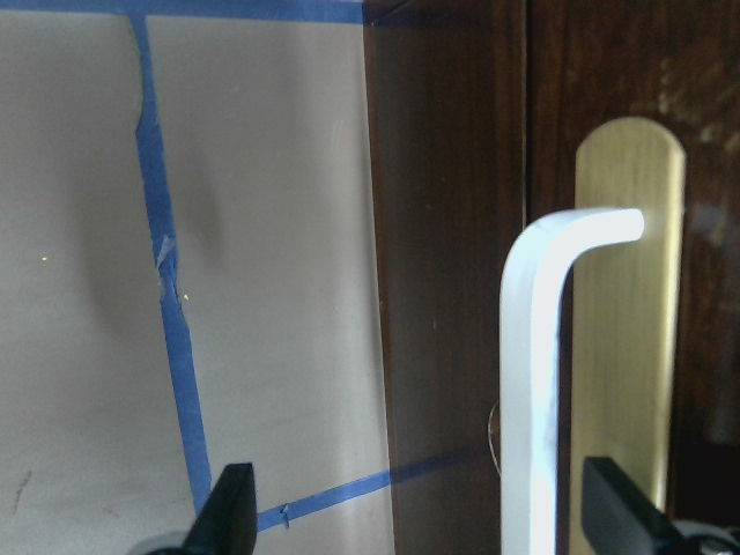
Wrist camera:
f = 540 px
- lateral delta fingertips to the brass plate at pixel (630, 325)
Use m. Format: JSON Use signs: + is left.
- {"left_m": -0.050}
